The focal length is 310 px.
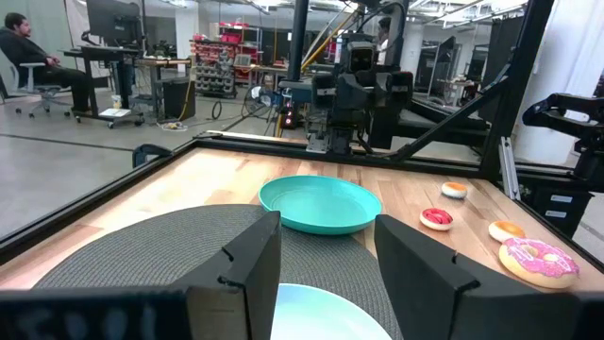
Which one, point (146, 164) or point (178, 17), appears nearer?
point (146, 164)

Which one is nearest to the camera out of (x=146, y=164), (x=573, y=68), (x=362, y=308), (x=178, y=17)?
(x=362, y=308)

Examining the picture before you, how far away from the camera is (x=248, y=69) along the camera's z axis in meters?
4.147

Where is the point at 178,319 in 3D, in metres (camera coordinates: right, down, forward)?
(-0.015, 0.017, 0.036)

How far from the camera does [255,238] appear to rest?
82 millimetres

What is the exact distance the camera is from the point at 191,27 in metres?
4.245

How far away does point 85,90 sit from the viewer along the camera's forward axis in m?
3.447

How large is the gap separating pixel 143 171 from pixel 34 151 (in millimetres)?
2849

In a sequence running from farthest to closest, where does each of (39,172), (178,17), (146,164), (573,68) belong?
(178,17) → (573,68) → (39,172) → (146,164)

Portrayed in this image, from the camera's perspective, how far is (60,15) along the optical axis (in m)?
3.682

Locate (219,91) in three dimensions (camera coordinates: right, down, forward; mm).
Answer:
(-1226, -1171, 4392)

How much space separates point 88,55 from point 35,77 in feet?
2.234

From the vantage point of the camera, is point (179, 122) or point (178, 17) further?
point (178, 17)

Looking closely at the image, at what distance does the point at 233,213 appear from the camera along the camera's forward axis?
456 mm

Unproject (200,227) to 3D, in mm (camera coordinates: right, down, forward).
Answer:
(-144, 75, 422)

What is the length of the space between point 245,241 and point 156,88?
3.925 meters

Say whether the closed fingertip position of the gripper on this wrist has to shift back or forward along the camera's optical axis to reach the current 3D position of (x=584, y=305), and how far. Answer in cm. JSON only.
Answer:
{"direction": "back", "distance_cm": 7.2}

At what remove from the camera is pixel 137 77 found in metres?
3.820

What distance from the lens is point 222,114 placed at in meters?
3.840

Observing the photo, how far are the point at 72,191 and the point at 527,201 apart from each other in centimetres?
250.7

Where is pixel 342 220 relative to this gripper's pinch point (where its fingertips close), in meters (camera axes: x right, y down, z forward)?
(0.048, 0.055, 0.364)

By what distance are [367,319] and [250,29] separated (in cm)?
447.5

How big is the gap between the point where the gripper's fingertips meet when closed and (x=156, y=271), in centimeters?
30.2

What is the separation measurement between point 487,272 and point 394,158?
680mm

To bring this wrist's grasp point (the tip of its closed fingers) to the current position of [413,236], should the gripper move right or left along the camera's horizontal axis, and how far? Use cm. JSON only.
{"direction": "right", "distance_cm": 2.1}

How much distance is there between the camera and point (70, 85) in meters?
3.432

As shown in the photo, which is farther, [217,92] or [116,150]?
[217,92]
